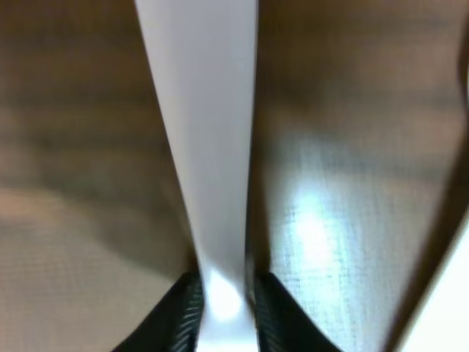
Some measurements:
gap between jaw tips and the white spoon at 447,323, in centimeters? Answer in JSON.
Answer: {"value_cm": 7.5}
